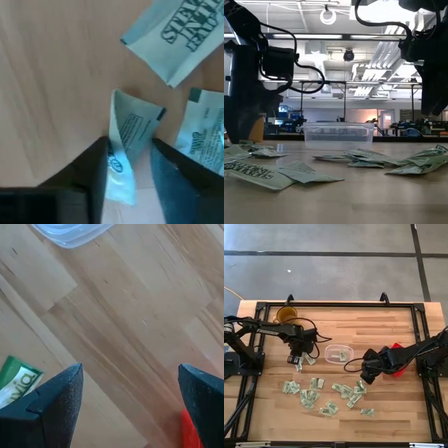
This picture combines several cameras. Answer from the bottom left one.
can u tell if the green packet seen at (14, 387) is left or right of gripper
Left.
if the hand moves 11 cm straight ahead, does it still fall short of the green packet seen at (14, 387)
No.
